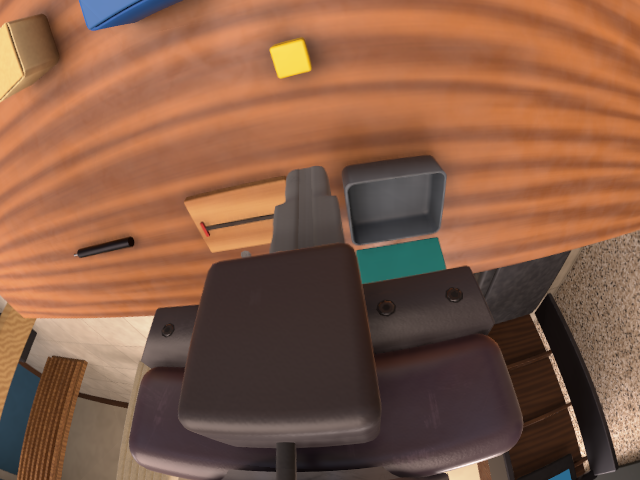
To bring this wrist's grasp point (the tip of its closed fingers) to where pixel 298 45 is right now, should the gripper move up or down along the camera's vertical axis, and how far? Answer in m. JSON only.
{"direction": "up", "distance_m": 0.130}

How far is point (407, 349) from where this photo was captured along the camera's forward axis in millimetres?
61

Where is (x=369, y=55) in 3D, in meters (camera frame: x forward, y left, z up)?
(0.232, -0.046, 0.172)

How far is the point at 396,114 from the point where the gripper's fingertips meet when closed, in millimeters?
177

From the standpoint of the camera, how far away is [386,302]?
0.228 ft

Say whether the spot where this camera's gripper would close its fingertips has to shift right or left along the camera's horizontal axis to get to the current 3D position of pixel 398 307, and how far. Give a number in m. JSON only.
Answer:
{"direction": "right", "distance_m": 0.024}

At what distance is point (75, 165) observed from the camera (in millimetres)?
279

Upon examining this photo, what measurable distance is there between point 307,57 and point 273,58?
2.8 cm

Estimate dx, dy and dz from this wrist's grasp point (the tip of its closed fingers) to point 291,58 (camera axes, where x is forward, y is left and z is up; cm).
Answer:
(5.2, 1.8, 12.2)

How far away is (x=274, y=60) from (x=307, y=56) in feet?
0.090

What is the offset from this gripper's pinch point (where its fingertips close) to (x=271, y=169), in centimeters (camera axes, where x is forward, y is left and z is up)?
(15.8, 4.9, 5.1)

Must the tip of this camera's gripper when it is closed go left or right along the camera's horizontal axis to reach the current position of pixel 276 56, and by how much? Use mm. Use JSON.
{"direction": "left", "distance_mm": 31}

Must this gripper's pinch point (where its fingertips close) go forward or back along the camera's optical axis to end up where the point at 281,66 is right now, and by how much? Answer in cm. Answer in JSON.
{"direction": "forward", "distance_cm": 5.6}

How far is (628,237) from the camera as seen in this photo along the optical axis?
1105 mm

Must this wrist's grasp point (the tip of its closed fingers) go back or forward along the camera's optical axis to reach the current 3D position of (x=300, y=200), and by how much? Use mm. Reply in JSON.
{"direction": "back", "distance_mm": 30}

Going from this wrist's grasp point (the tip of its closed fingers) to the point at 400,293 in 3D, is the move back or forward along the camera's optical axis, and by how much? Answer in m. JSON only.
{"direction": "back", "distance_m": 0.085}

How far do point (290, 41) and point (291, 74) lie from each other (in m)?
0.029

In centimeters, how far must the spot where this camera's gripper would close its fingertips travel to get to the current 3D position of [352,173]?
15.2

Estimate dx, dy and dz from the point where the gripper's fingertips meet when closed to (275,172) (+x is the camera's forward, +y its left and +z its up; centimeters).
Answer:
(16.1, 4.4, 4.8)

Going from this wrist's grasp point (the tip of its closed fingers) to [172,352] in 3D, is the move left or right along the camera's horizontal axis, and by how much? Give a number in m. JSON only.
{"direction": "left", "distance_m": 0.035}
